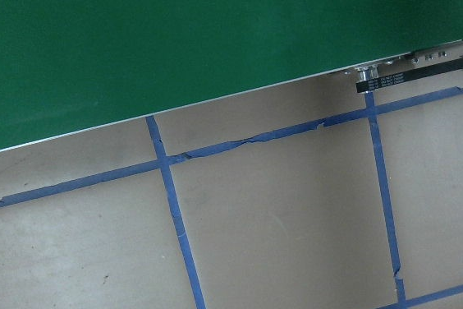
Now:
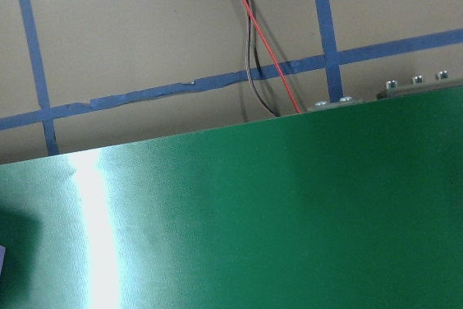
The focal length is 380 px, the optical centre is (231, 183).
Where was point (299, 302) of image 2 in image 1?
[337, 27]
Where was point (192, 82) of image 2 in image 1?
out of view
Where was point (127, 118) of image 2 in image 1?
out of view
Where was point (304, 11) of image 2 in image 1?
out of view
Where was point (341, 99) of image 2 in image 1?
out of view
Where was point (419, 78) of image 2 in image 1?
out of view
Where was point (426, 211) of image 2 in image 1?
out of view
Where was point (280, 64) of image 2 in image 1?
out of view
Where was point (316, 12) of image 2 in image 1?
out of view
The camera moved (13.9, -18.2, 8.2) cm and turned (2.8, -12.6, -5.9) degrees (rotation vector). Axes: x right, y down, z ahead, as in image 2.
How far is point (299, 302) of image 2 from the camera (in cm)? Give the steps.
Same point in image 1: (337, 27)
Lens distortion: small
With the camera's turn undone = (337, 27) rotated by (-2.8, 12.6, 5.9) degrees = (448, 52)
Parallax in y = 52 - 302 = -250 px
Pixels from centre = 52 - 183 = -131 px
Depth = (focal length × move down - pixels from centre × move ahead) / parallax = (380 × (-18.2) - (-131) × 8.2) / (-250) = (-6916 - (-1074.2)) / (-250) = -5841.8 / (-250) = 23.4 cm
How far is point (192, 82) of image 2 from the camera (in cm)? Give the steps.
Same point in image 1: out of view, so can't triangulate
Depth ≈ 30.0 cm
